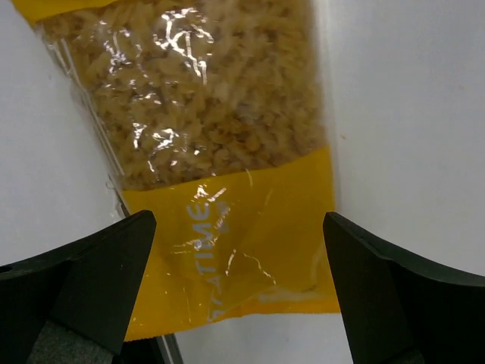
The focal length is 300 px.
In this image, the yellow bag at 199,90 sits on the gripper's left.
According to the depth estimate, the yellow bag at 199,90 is 0.177m from the camera.
